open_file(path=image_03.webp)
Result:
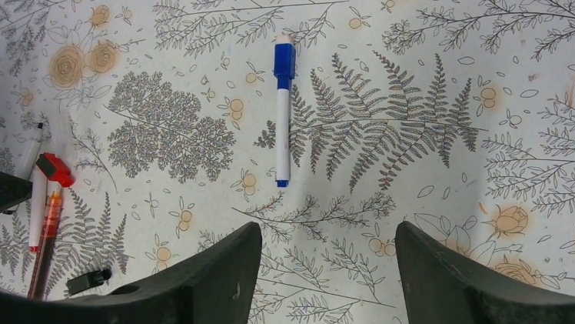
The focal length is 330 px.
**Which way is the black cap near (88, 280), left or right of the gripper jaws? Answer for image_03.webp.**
left

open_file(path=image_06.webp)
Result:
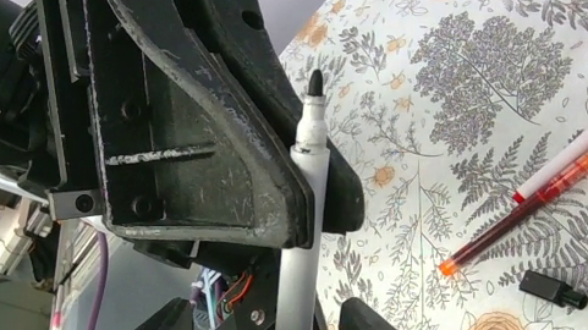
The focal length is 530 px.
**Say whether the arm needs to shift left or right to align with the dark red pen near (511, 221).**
right

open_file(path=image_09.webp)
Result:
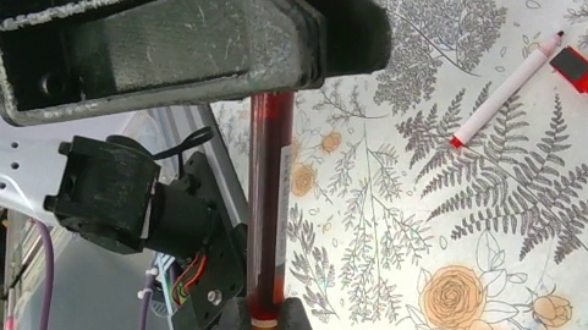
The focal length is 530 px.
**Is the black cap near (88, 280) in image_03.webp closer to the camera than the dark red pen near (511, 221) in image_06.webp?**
yep

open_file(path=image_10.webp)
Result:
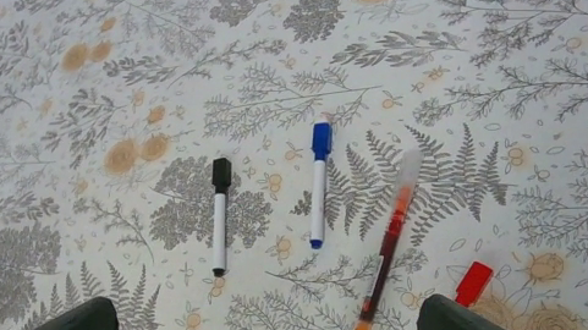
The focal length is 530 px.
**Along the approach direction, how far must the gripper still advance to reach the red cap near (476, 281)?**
approx. 11.3 centimetres

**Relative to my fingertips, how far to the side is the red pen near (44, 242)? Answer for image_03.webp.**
24.5 centimetres left

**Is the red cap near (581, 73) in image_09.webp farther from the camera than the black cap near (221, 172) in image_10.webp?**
nope

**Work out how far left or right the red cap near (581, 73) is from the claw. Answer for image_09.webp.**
16.7 centimetres right

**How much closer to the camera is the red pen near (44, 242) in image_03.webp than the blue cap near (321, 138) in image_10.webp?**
13.6 centimetres

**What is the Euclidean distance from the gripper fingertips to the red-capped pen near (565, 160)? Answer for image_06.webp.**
approx. 24.9 centimetres

